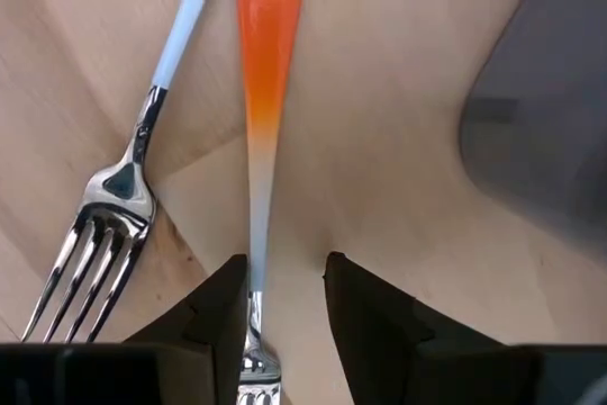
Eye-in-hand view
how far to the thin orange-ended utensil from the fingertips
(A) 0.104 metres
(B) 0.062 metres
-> (B) 0.062 metres
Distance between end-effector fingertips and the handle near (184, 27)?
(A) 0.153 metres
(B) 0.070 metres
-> (B) 0.070 metres
